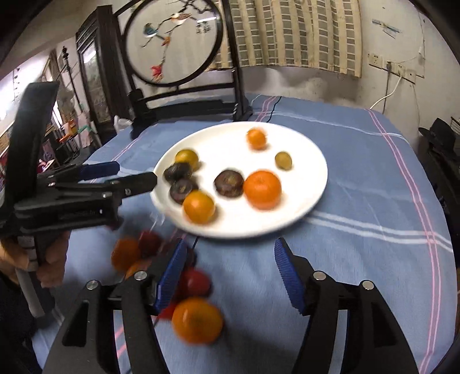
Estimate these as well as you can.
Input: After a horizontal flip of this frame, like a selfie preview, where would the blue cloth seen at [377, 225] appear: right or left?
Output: left
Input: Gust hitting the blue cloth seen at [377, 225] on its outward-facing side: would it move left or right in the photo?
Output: left
